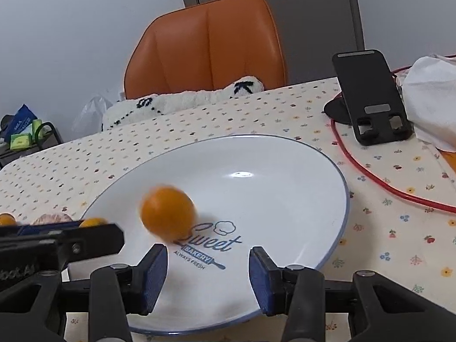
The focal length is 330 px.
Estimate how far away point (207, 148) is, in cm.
31.2
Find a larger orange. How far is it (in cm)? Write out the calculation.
Position in the image: (167, 212)
Edges: (145, 197), (191, 227)
Span in pixels = √((191 - 145)² + (227 - 197)²) = 55 px
Actual span ≈ 4.1 cm
Distance = focal length × actual span / span in pixels = 330 × 4.1 / 55 = 24.6 cm
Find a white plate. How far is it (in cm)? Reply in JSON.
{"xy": [271, 192], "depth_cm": 26.5}
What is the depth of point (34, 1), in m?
1.50
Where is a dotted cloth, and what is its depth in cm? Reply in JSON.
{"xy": [454, 261], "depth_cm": 16.1}
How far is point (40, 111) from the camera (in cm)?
186.4
